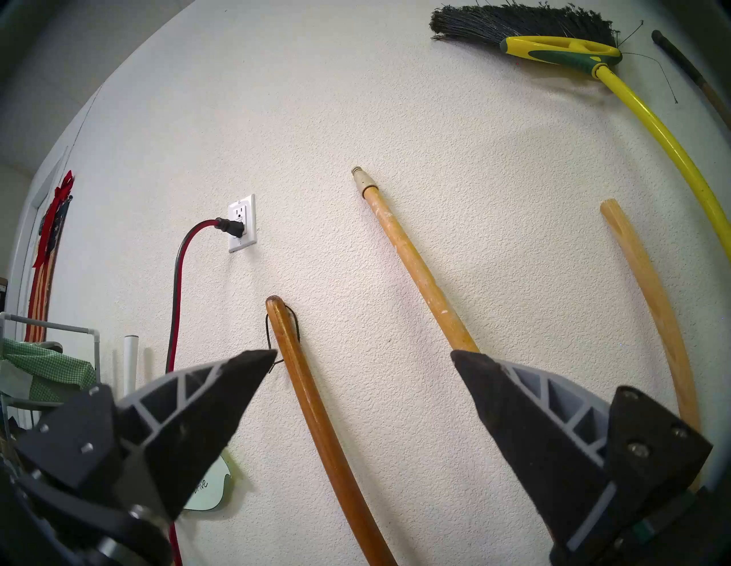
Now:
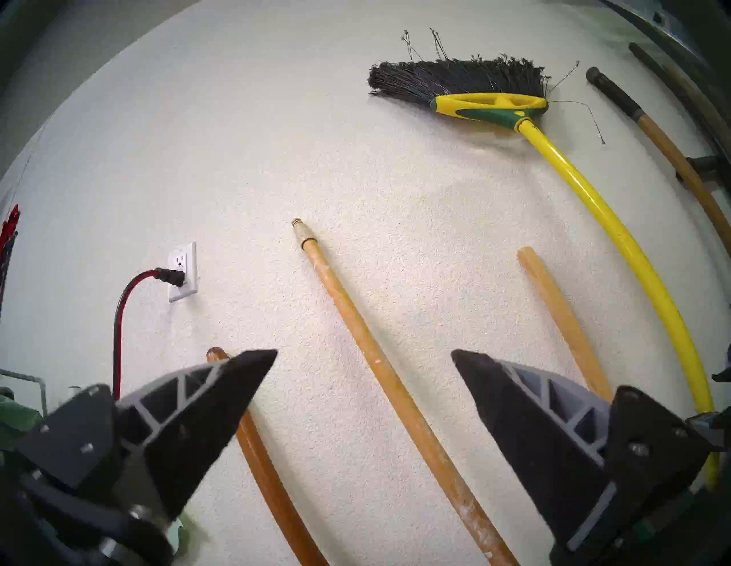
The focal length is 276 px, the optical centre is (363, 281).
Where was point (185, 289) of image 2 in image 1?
[245, 240]
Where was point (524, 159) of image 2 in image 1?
[603, 107]
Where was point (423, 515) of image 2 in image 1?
[478, 480]
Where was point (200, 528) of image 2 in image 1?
[246, 477]
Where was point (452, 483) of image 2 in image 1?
hidden
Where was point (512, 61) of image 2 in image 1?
[580, 11]
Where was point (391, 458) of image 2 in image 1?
[450, 417]
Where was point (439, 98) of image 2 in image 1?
[509, 39]
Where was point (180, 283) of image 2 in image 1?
[239, 234]
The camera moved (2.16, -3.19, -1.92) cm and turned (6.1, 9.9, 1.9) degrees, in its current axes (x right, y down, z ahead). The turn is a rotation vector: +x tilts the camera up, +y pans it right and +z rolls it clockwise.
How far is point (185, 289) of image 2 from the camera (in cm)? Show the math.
Same point in image 1: (245, 240)
Lens distortion: too large to triangulate
Depth by eye ≈ 50.7 cm
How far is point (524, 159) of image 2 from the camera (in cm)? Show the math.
Same point in image 1: (603, 107)
Lens distortion: too large to triangulate
Depth by eye ≈ 48.4 cm
